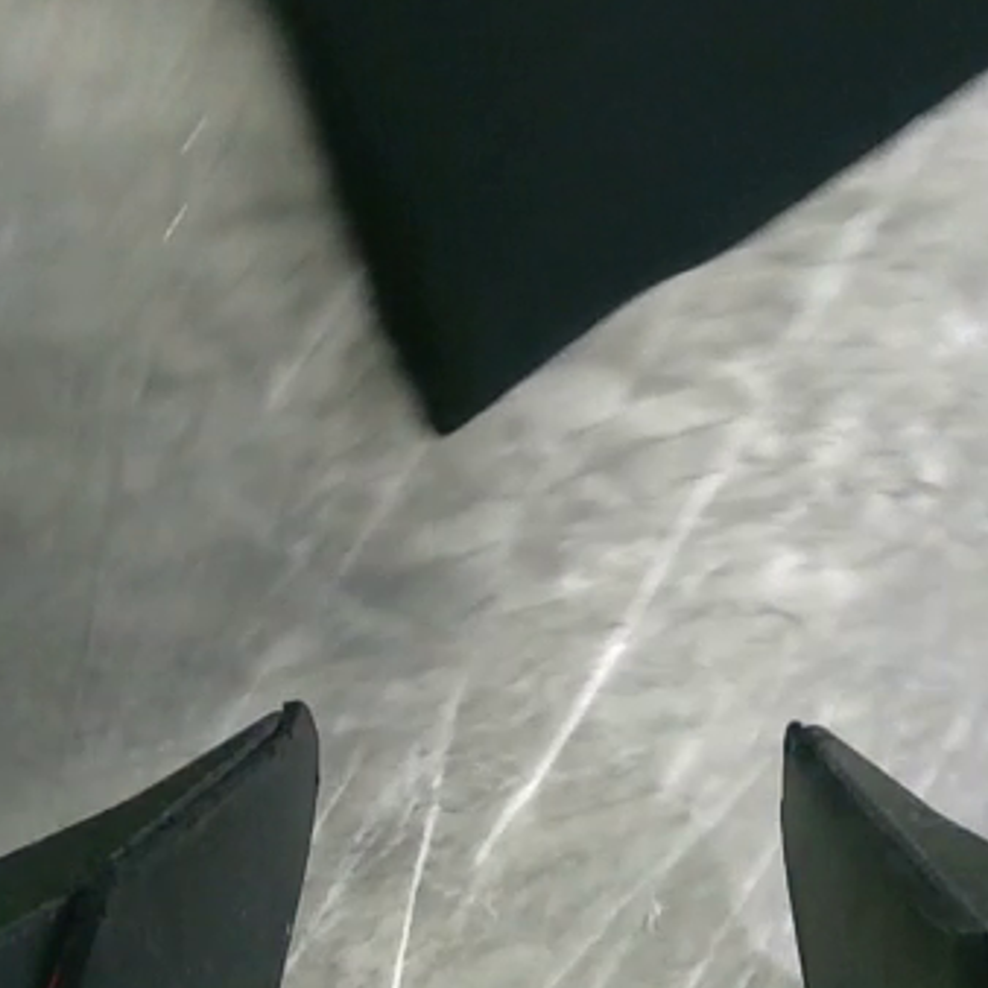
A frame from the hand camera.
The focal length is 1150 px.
Give the horizontal offset in the image from the fingertips to the black cloth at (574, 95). Answer in a sentence.

Relative to the jaws, the side-to-side position of the black cloth is 0.2 centimeters to the right.

If the hand keeps moving straight where it points, how far until the fingertips are level with the black cloth? Answer in a sentence.

Looking down the gripper's axis, the fingertips are behind the black cloth by 9.6 centimeters.

